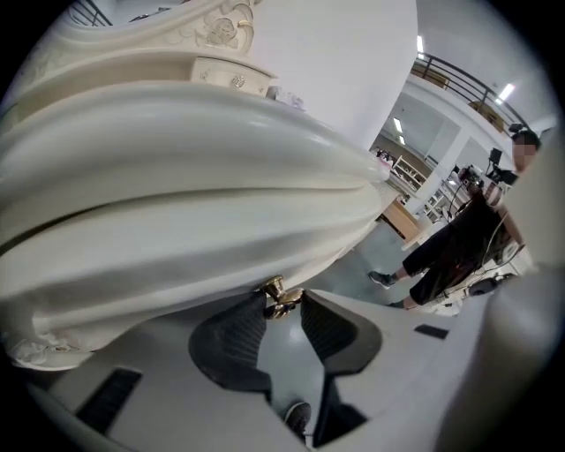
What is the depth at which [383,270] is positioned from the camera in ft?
3.964

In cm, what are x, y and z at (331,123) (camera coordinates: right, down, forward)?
(26.8, -56.0, 59.1)

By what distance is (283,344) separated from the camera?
484 millimetres

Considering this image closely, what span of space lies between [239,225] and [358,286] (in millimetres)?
1232

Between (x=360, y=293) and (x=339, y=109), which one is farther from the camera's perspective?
(x=360, y=293)

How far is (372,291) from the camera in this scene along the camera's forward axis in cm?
97.6

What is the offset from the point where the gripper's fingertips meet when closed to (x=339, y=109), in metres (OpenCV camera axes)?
(0.297, -0.673, 0.431)

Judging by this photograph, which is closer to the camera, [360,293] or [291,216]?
[291,216]

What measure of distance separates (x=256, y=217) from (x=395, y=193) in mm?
801

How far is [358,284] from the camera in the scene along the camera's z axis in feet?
3.230

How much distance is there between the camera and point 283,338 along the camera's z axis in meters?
0.496

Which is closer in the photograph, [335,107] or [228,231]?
[228,231]

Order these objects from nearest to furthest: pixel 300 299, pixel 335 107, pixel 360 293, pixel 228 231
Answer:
pixel 228 231 → pixel 300 299 → pixel 335 107 → pixel 360 293

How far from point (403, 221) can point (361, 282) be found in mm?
653

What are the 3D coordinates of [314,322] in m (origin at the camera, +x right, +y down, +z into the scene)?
(0.023, 0.067, 0.079)

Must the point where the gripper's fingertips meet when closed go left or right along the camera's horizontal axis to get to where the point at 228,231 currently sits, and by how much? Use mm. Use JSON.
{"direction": "left", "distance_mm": 34}

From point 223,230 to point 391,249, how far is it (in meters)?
2.225

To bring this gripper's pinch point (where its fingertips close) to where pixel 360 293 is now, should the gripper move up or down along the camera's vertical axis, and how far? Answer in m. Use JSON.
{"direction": "down", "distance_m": 0.498}

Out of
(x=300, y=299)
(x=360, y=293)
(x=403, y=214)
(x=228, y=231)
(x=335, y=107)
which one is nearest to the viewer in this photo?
(x=228, y=231)

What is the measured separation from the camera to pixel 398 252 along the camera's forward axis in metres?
1.604

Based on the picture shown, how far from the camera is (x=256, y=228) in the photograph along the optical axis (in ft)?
0.227

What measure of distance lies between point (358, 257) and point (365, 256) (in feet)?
0.422

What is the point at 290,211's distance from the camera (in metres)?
0.081

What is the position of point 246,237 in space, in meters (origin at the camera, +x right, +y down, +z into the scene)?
(-0.018, 0.005, 0.066)

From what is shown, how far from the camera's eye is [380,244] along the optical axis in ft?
5.050

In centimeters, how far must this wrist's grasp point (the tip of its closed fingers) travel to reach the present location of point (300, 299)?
1.7
